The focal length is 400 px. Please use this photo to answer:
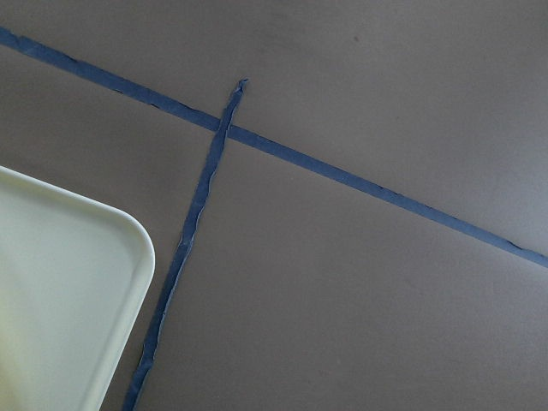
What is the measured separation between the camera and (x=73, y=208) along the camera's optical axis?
9.39 inches

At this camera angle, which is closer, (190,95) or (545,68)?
(190,95)

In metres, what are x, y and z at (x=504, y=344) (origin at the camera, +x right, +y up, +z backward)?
(0.214, -0.127, -0.369)

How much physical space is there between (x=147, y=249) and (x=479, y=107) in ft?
1.032

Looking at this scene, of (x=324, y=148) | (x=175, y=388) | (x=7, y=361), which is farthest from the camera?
(x=324, y=148)

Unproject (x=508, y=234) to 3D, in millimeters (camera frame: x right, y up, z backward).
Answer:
(220, -25, -374)

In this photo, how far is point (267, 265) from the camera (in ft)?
0.943

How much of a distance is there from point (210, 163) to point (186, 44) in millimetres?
82

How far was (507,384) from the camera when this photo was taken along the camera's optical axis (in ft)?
1.209

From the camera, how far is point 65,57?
244 mm

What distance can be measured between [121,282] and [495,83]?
367mm

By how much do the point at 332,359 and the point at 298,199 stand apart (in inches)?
4.91

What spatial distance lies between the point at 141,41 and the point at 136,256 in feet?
0.459

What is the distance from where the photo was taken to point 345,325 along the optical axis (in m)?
0.309

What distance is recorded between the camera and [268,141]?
0.290 metres

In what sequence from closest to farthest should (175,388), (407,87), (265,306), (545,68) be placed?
(175,388)
(265,306)
(407,87)
(545,68)

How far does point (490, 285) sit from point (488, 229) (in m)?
0.052

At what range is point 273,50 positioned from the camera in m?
0.294

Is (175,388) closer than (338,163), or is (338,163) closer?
(175,388)

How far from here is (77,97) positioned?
0.246 m

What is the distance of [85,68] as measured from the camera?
24.8 cm

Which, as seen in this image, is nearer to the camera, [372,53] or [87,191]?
[87,191]

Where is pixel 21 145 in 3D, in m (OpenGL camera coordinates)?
(-0.149, 0.037, -0.235)
